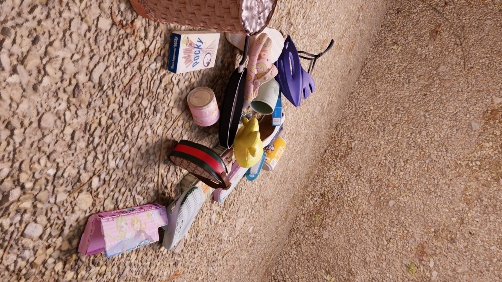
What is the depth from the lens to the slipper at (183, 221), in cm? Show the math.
Opposite edges: (196, 186), (164, 246)
Physical size across the line of sight ~ 18.4 cm
Apparent size = sqrt((196 - 164)**2 + (246 - 186)**2) = 68 px
Focal length ~ 360 px
Distance = focal length * physical size / apparent size = 360 * 18.4 / 68 = 97.4 cm
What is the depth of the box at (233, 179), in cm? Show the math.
Opposite edges: (240, 166), (215, 201)
Physical size across the line of sight ~ 15.2 cm
Apparent size = sqrt((240 - 215)**2 + (201 - 166)**2) = 43 px
Distance = focal length * physical size / apparent size = 360 * 15.2 / 43 = 127.3 cm
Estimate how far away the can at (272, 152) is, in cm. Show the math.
Opposite edges: (282, 138), (264, 169)
Physical size across the line of sight ~ 15.2 cm
Apparent size = sqrt((282 - 264)**2 + (169 - 138)**2) = 36 px
Distance = focal length * physical size / apparent size = 360 * 15.2 / 36 = 152.0 cm
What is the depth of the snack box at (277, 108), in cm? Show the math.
Opposite edges: (279, 91), (276, 126)
Physical size across the line of sight ~ 12.5 cm
Apparent size = sqrt((279 - 276)**2 + (126 - 91)**2) = 35 px
Distance = focal length * physical size / apparent size = 360 * 12.5 / 35 = 128.6 cm
